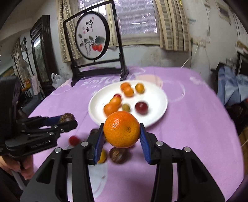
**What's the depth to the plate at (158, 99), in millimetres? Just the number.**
307

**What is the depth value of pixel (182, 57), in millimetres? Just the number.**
844

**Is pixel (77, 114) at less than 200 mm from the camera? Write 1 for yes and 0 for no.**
0

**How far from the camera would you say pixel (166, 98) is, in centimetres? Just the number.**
27.3

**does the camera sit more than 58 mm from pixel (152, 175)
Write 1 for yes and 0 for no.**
1

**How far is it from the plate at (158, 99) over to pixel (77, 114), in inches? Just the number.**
11.4

